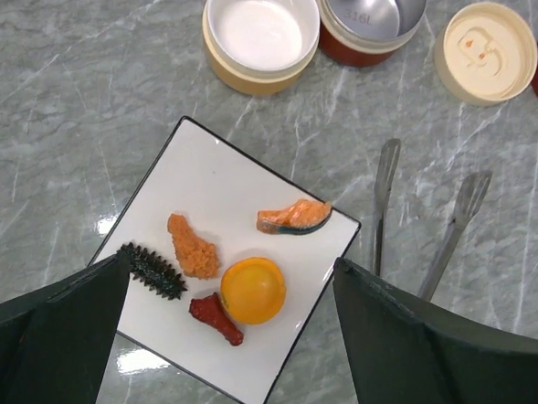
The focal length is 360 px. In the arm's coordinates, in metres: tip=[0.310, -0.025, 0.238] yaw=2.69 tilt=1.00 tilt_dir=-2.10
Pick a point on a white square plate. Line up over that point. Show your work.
White square plate: pixel (218, 174)
Spot straight below the gripper: (214, 262)
Gap right in the image ~ 0.002 m
Gap up in the image ~ 0.090 m
Image right, in the arm's axes = (cos(yaw), sin(yaw)) = (cos(2.69), sin(2.69)) = (-0.900, 0.436)
Image up, in the arm's axes = (-sin(yaw), cos(yaw)) = (-0.436, -0.900)
Move = gap right * image right + gap up * image up = 0.002 * (-0.900, 0.436) + 0.090 * (-0.436, -0.900) = (-0.041, -0.080) m
Goal = tip + move = (0.310, -0.025) + (-0.041, -0.080) = (0.269, -0.105) m
Distance to move = sqrt((-0.041)**2 + (-0.080)**2) = 0.090 m
Lined up already (within 0.02 m)? 0.090 >= 0.02, so no
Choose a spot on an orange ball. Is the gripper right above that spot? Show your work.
Orange ball: pixel (252, 290)
Spot straight below the gripper: (214, 262)
Gap right in the image ~ 0.035 m
Gap up in the image ~ -0.025 m
Image right, in the arm's axes = (cos(yaw), sin(yaw)) = (cos(2.69), sin(2.69)) = (-0.900, 0.436)
Image up, in the arm's axes = (-sin(yaw), cos(yaw)) = (-0.436, -0.900)
Move = gap right * image right + gap up * image up = 0.035 * (-0.900, 0.436) + (-0.025) * (-0.436, -0.900) = (-0.021, 0.038) m
Goal = tip + move = (0.310, -0.025) + (-0.021, 0.038) = (0.289, 0.013) m
Distance to move = sqrt((-0.021)**2 + 0.038**2) = 0.043 m
Lined up (within 0.02 m)? 0.043 >= 0.02, so no
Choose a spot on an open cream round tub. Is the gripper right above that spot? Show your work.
Open cream round tub: pixel (261, 37)
Spot straight below the gripper: (214, 262)
Gap right in the image ~ 0.044 m
Gap up in the image ~ 0.239 m
Image right, in the arm's axes = (cos(yaw), sin(yaw)) = (cos(2.69), sin(2.69)) = (-0.900, 0.436)
Image up, in the arm's axes = (-sin(yaw), cos(yaw)) = (-0.436, -0.900)
Move = gap right * image right + gap up * image up = 0.044 * (-0.900, 0.436) + 0.239 * (-0.436, -0.900) = (-0.144, -0.196) m
Goal = tip + move = (0.310, -0.025) + (-0.144, -0.196) = (0.166, -0.221) m
Distance to move = sqrt((-0.144)**2 + (-0.196)**2) = 0.243 m
Lined up (within 0.02 m)? 0.243 >= 0.02, so no
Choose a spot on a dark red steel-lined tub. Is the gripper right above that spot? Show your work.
Dark red steel-lined tub: pixel (355, 53)
Spot straight below the gripper: (214, 262)
Gap right in the image ~ 0.141 m
Gap up in the image ~ 0.218 m
Image right, in the arm's axes = (cos(yaw), sin(yaw)) = (cos(2.69), sin(2.69)) = (-0.900, 0.436)
Image up, in the arm's axes = (-sin(yaw), cos(yaw)) = (-0.436, -0.900)
Move = gap right * image right + gap up * image up = 0.141 * (-0.900, 0.436) + 0.218 * (-0.436, -0.900) = (-0.222, -0.135) m
Goal = tip + move = (0.310, -0.025) + (-0.222, -0.135) = (0.088, -0.160) m
Distance to move = sqrt((-0.222)**2 + (-0.135)**2) = 0.260 m
Lined up (within 0.02 m)? 0.260 >= 0.02, so no
